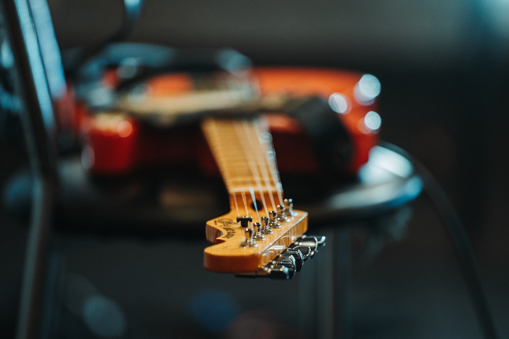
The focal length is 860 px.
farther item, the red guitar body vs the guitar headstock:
red guitar body
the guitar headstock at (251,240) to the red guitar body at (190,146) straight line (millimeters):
482
